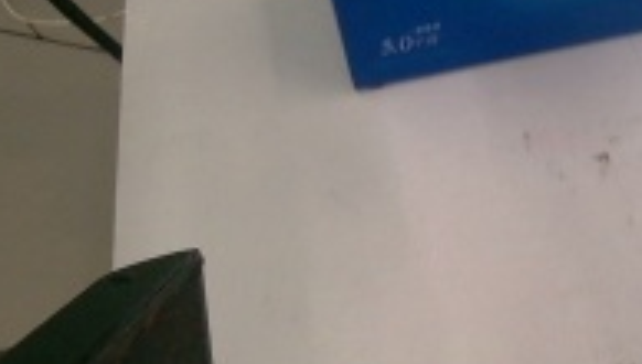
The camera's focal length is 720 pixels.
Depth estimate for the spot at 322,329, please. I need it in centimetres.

~34.2 cm

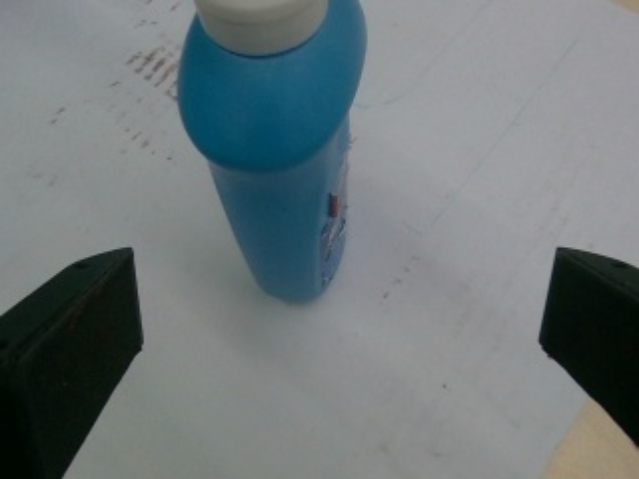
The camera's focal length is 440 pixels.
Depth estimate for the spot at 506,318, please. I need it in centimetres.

~25.4 cm

